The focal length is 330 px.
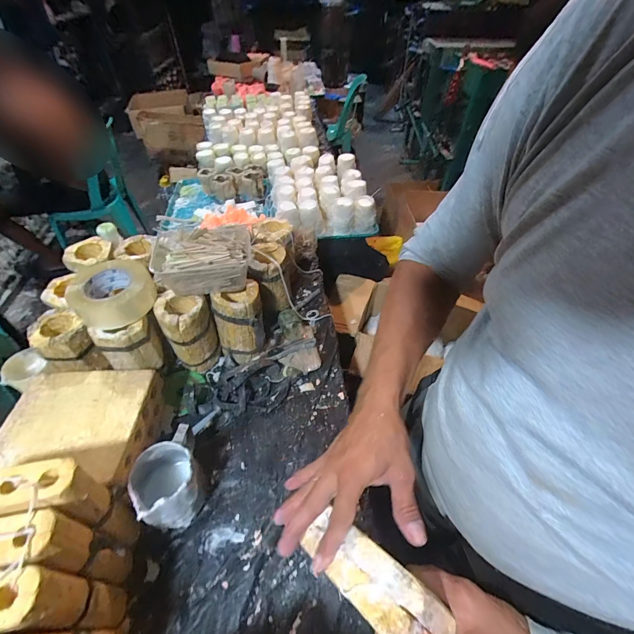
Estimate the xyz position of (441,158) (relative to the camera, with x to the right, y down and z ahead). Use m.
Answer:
(0.892, -1.131, 2.368)

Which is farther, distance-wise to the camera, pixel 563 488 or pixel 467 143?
pixel 467 143

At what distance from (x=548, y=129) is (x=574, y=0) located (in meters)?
0.081

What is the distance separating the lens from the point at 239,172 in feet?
3.911

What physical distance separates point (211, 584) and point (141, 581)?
98mm

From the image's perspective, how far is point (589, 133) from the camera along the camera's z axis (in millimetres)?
197

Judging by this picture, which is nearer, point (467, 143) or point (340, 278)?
point (340, 278)

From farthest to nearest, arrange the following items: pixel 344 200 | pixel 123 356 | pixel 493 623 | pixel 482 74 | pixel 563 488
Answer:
pixel 482 74
pixel 344 200
pixel 123 356
pixel 493 623
pixel 563 488

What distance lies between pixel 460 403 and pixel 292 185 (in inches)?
37.67

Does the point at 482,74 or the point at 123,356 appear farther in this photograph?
the point at 482,74

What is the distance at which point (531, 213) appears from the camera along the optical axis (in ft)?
0.752

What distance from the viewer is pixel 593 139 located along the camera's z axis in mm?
193

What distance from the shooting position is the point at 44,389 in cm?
54.8

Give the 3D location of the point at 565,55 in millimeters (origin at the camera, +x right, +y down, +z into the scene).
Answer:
(155, -163, 207)

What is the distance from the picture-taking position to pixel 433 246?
0.402 meters

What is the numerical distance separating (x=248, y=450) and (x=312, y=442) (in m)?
0.114

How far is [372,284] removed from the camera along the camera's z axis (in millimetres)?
1074

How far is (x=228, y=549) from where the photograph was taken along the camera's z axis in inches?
19.36

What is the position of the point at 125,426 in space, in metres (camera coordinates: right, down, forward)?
(-0.289, 0.166, 0.501)

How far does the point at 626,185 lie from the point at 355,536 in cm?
33.9

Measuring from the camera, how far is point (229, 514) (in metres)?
0.518

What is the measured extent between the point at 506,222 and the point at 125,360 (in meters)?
0.615

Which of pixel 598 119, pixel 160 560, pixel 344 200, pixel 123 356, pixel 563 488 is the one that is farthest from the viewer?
pixel 344 200
